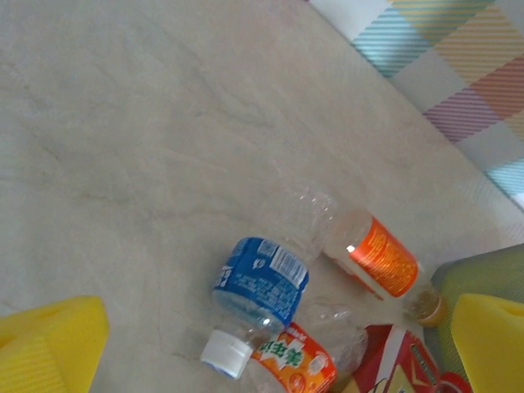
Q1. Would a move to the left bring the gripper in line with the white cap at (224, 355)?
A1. yes

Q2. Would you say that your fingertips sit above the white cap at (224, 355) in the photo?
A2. yes

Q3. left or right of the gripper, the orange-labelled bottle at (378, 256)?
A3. right

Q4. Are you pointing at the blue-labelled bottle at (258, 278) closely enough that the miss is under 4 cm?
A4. no

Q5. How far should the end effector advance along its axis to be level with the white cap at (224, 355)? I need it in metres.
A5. 0.084 m

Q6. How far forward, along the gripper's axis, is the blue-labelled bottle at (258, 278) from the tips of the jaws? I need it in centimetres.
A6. 11.7 cm

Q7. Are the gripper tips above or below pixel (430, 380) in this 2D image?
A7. above

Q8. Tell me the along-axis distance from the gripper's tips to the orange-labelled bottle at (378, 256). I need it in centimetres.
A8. 18.3 cm

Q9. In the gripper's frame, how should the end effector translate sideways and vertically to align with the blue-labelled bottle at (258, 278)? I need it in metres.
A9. left 0.013 m; down 0.091 m

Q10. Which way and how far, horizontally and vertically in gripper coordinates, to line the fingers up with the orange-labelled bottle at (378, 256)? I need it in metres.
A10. right 0.092 m; down 0.124 m

